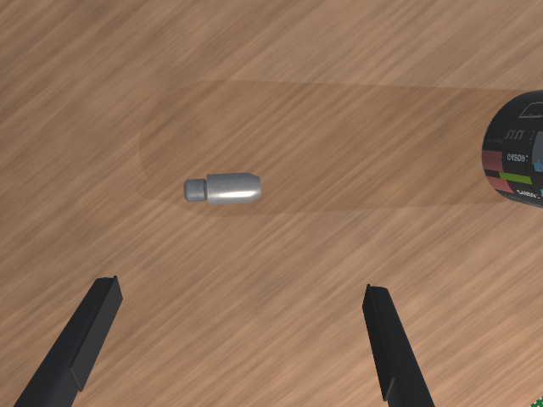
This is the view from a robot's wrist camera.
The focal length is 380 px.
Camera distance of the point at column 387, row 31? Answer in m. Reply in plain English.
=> Looks like 0.234 meters.
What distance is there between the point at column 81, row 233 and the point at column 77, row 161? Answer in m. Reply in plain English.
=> About 0.045 meters, straight-line.
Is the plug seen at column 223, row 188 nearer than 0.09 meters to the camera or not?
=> no
